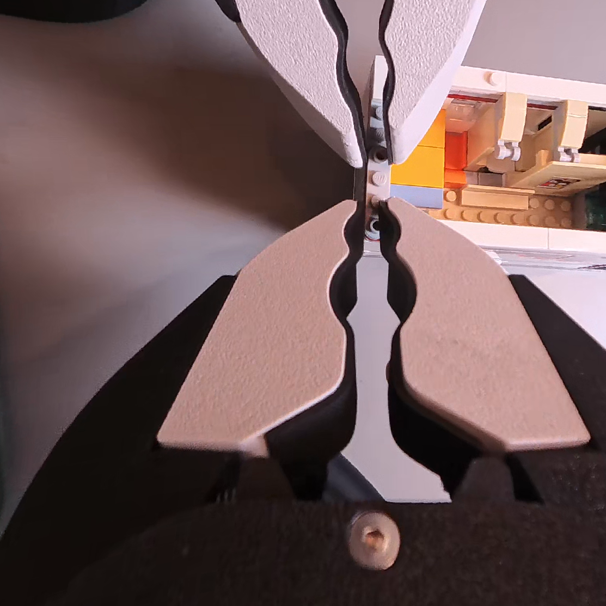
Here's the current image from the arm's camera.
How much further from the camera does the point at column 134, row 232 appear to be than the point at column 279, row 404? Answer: 13.6 cm
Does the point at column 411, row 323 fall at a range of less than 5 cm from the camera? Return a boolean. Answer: false
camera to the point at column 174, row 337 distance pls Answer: 8.8 cm
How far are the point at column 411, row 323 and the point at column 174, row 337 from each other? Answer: 4.4 cm
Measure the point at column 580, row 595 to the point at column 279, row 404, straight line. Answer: 4.4 cm
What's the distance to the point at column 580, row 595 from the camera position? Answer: 4.7 cm
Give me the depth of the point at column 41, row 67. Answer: 20.8 cm
